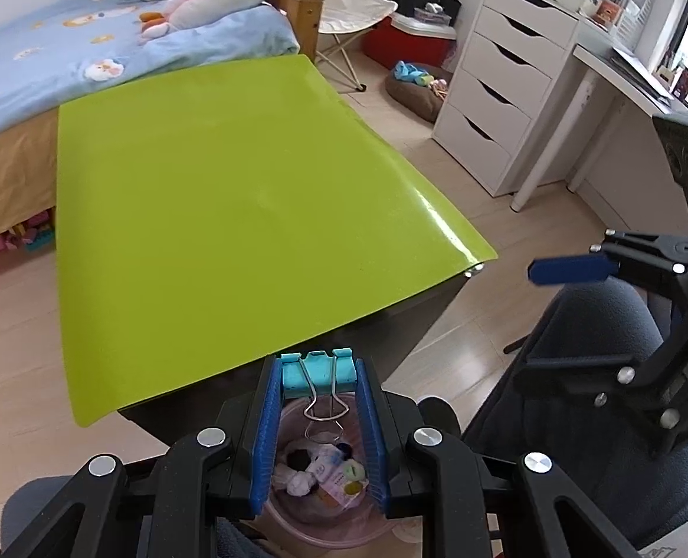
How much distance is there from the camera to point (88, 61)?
1.622 feet

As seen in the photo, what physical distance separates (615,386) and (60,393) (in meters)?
0.81

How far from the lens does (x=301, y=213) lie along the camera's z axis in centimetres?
38.7

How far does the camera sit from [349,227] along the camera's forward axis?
38.7 cm

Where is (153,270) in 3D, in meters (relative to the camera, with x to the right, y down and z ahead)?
(-0.178, -0.008, 0.308)

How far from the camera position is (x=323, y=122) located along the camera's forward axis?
51.2 cm

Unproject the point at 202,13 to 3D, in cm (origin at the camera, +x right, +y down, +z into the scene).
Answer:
(-29.2, -57.3, 57.9)

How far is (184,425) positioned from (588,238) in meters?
1.42

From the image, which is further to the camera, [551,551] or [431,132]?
[431,132]

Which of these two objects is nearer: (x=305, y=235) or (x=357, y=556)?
(x=305, y=235)

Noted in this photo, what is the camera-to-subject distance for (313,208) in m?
0.39

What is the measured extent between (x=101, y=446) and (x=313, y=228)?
0.56 meters

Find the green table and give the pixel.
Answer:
[226,235]

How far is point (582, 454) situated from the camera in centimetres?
22.7

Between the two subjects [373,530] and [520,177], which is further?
[520,177]

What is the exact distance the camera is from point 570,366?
0.12m

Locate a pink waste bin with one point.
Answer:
[336,527]

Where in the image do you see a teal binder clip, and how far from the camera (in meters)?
(315, 379), 0.116 meters

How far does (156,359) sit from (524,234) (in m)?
1.11

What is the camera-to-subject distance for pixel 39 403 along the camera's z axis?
50.4cm
